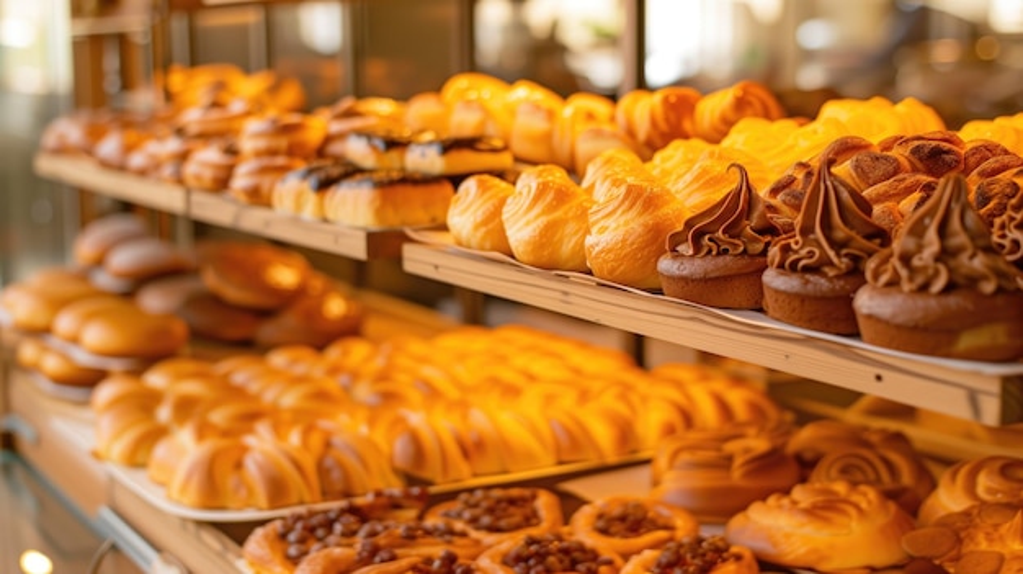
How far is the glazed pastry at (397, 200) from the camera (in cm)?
264.3
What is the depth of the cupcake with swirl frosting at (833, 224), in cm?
160.4
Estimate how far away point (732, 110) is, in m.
2.549
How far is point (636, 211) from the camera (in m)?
1.944
